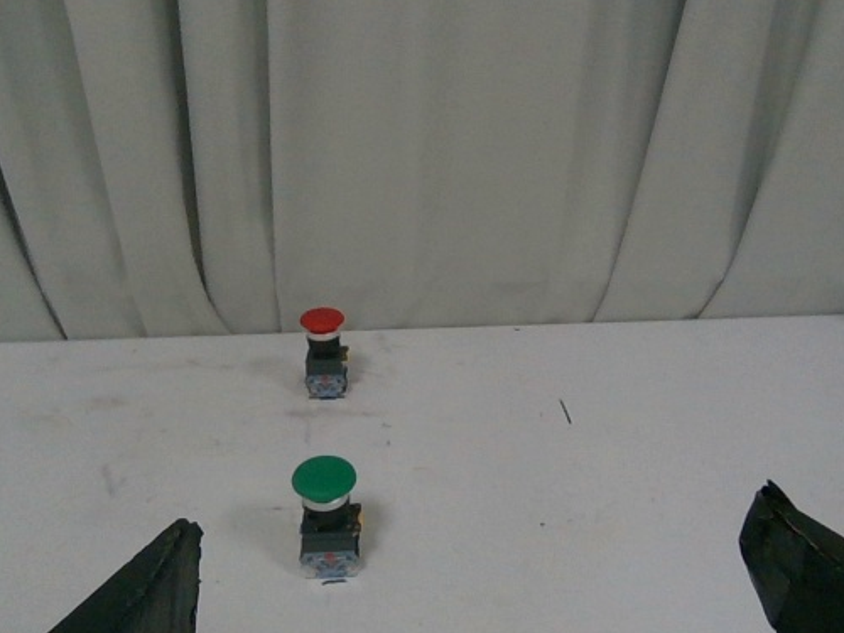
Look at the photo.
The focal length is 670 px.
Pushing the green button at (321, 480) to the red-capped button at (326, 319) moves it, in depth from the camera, farther
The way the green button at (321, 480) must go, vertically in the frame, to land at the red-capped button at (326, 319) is up.
